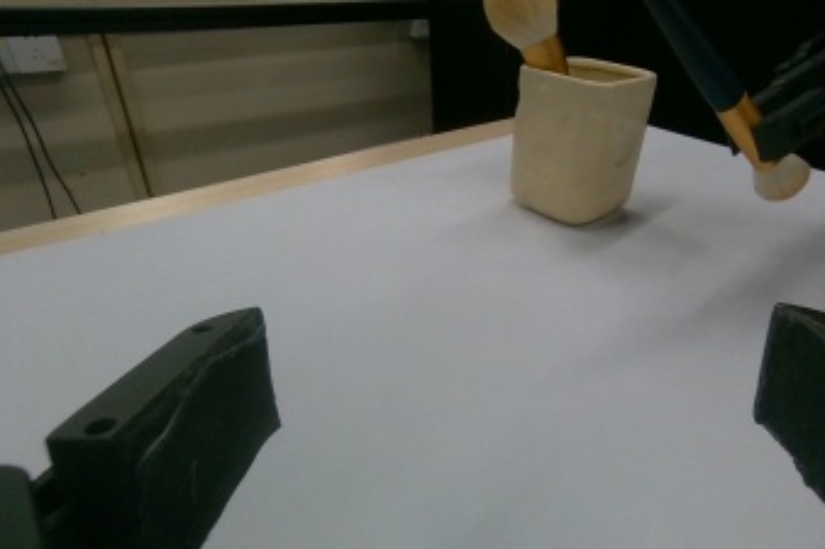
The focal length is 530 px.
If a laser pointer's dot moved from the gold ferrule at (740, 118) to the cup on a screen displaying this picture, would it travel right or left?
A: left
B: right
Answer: A
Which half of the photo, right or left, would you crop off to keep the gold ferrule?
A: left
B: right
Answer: A
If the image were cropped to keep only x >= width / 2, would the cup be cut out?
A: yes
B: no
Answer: B
